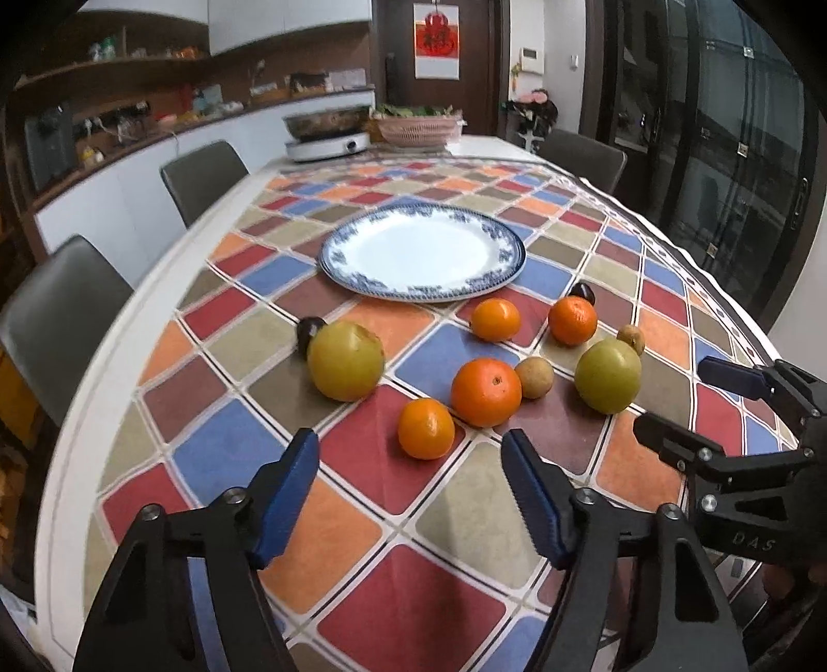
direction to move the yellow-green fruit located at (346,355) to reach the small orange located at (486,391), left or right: right
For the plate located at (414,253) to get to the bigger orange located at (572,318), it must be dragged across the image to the right.
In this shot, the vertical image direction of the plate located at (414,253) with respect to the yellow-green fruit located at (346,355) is up.
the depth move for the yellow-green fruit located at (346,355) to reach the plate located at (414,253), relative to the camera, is farther
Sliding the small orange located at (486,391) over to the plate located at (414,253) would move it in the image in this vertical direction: up.
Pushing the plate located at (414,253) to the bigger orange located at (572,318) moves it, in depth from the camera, closer
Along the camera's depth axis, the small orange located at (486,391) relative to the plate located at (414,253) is closer.
